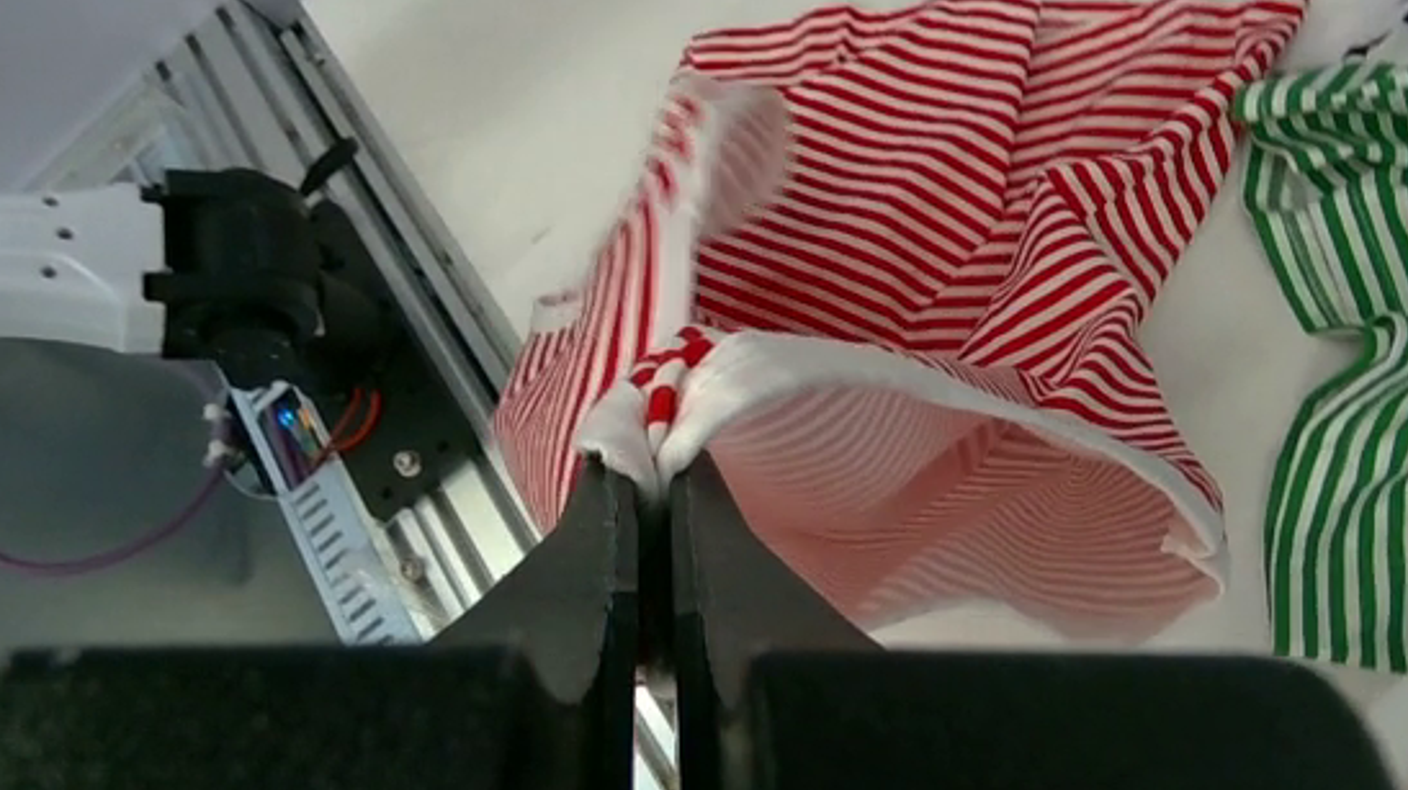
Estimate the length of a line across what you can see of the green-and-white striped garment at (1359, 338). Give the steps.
Actual size: about 22.3 cm
Opposite edges: (1359, 63), (1359, 662)
Size in pixels = 662 - 63 = 599 px
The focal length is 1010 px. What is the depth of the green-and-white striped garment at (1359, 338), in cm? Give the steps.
Depth = focal length * actual size / size in pixels = 1010 * 22.3 / 599 = 37.6 cm
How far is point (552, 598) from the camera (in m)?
0.089
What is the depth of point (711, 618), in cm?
8.4
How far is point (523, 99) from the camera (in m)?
0.589
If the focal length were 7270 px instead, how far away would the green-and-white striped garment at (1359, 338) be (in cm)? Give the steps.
Depth = focal length * actual size / size in pixels = 7270 * 22.3 / 599 = 270.7 cm
